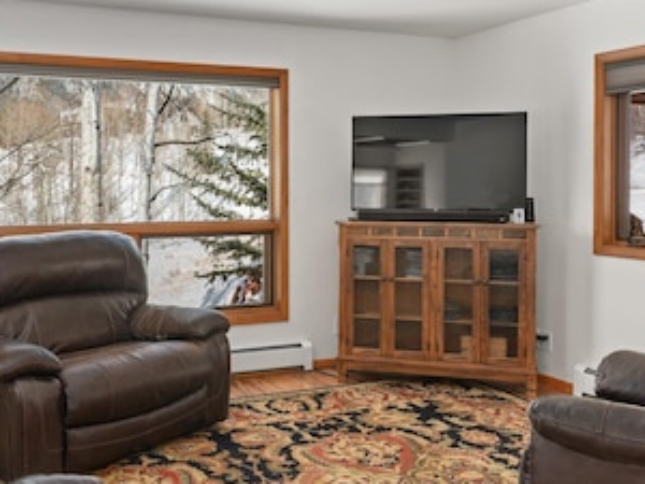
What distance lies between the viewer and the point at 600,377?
276cm

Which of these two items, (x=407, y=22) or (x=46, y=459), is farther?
(x=407, y=22)

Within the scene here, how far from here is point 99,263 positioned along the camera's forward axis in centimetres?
399

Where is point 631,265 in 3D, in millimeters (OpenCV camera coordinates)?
(1757, 135, 4596)

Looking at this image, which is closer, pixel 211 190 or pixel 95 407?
pixel 95 407

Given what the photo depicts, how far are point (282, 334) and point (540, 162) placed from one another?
2.09 meters

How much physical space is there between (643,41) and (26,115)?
144 inches

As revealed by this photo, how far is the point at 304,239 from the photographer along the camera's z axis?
5.39 metres

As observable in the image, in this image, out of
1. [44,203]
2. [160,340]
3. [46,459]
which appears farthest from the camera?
[44,203]

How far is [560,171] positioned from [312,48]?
1.86m

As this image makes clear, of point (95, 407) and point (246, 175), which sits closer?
point (95, 407)

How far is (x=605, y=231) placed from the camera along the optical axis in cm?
480

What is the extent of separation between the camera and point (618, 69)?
15.3ft

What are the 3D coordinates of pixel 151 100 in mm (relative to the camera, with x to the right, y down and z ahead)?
(-1154, -955, 4922)

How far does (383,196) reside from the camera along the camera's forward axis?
5218 millimetres

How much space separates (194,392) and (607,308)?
256cm

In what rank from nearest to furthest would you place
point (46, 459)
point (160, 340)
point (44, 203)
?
point (46, 459) < point (160, 340) < point (44, 203)

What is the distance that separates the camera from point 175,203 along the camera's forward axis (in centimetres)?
504

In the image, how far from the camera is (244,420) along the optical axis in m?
4.14

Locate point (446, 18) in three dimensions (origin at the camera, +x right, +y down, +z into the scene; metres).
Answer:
(0.81, -1.50, 5.16)

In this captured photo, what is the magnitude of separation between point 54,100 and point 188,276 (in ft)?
4.88

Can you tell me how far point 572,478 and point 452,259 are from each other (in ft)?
8.77

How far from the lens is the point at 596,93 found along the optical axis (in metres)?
4.75
